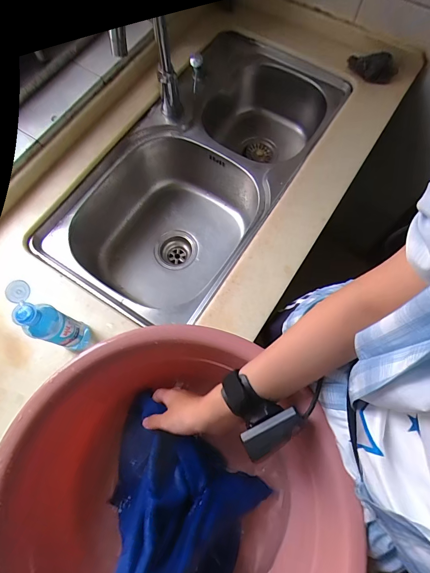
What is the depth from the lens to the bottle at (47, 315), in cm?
50.6
